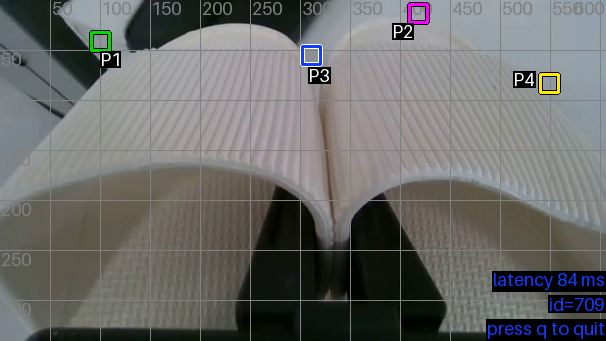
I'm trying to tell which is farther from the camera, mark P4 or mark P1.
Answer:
mark P1
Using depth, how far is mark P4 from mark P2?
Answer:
roughly 0.15 m
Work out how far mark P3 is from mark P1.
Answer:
roughly 0.26 m
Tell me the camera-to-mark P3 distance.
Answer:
roughly 0.34 m
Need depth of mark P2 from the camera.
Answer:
roughly 0.35 m
